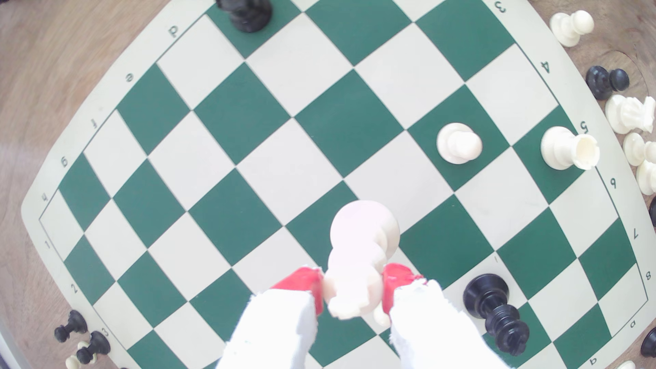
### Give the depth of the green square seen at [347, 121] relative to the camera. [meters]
0.195

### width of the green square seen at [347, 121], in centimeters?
3.6

